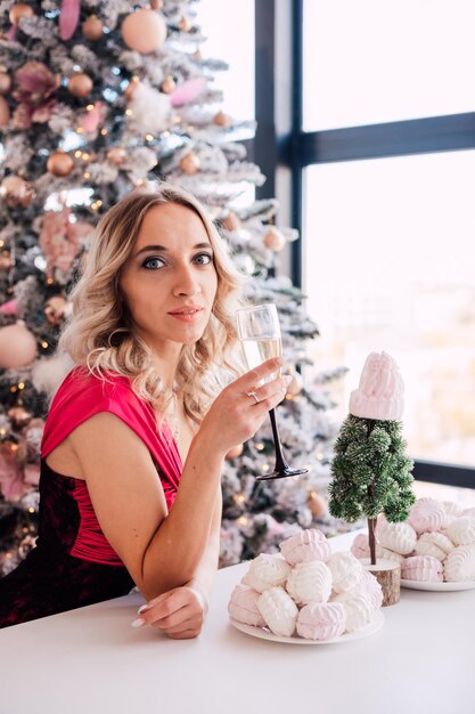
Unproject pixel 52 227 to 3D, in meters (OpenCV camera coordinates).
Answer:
(-0.67, -0.47, 3.16)

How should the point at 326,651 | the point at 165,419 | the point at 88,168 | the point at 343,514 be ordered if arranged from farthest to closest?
the point at 88,168 > the point at 165,419 > the point at 343,514 > the point at 326,651

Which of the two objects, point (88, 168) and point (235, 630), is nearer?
point (235, 630)

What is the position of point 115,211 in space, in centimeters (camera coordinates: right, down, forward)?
(-28, -33, 199)

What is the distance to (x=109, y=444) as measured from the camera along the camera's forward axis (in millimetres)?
1698

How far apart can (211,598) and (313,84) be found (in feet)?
10.2

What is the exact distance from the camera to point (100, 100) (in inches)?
127

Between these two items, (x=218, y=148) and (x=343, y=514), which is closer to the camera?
(x=343, y=514)

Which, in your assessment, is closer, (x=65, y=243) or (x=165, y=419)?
(x=165, y=419)

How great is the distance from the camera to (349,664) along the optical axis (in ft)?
4.15

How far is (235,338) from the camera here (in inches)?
90.7

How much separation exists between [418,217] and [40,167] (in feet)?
5.30

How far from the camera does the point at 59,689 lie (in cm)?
119

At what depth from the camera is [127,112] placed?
10.5ft

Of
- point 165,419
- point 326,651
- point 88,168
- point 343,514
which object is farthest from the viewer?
point 88,168

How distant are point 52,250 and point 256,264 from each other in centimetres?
83

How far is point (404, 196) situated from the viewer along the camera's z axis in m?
3.82

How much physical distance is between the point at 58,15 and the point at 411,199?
5.38ft

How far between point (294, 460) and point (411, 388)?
693mm

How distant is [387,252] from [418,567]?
249 cm

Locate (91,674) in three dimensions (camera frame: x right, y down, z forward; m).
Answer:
(-0.21, 0.45, 1.24)

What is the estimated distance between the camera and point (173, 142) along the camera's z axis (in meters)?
3.38

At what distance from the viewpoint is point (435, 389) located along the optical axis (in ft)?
12.1
